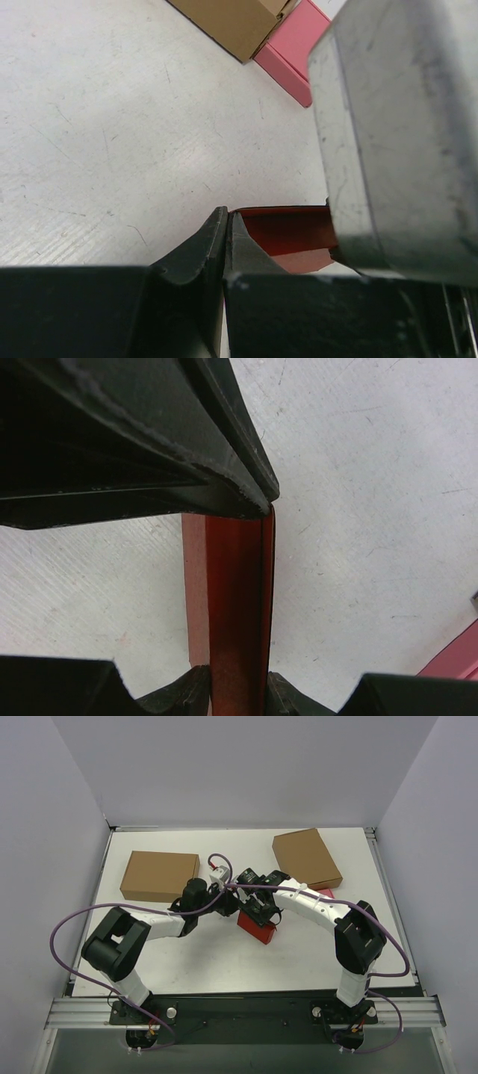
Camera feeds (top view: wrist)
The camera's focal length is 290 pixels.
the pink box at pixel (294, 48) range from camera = 32.3 cm
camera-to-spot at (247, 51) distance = 30.0 cm
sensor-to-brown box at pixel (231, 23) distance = 28.4 cm
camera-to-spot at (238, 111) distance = 29.2 cm
